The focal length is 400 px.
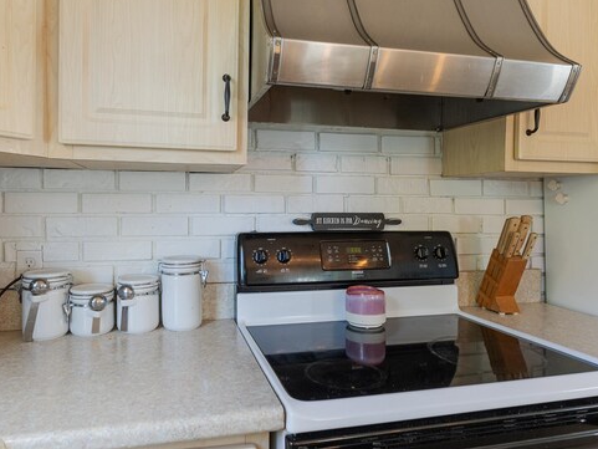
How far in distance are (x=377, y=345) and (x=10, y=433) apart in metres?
0.87

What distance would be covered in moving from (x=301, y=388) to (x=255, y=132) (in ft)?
2.88

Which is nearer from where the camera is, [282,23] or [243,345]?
[282,23]

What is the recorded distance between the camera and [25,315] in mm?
1063

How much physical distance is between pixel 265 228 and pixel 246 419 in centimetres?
77

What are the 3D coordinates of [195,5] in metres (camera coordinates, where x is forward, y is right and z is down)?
(1.00, -0.27, -0.56)

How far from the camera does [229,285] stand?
1.36 metres

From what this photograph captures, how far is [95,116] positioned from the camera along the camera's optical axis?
93 centimetres

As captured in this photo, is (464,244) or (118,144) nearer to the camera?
(118,144)

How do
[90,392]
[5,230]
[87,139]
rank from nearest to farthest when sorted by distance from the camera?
[90,392] → [87,139] → [5,230]

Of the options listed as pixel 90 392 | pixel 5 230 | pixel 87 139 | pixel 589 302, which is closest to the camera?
pixel 90 392

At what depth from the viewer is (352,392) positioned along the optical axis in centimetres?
83

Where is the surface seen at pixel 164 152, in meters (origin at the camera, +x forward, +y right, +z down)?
(1.00, -0.35, -0.19)

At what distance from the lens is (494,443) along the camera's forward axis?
2.63 ft

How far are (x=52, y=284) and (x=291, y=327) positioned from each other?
715mm

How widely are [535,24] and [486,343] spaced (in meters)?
0.90

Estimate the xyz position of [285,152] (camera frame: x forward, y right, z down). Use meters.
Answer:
(1.42, -0.05, -0.26)

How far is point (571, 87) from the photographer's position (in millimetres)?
1051

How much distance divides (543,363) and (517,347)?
12cm

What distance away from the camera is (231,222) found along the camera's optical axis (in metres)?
1.37

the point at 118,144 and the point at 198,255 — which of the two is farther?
the point at 198,255

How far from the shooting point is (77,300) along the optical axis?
1110mm

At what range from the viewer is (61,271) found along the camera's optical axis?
1.14 meters
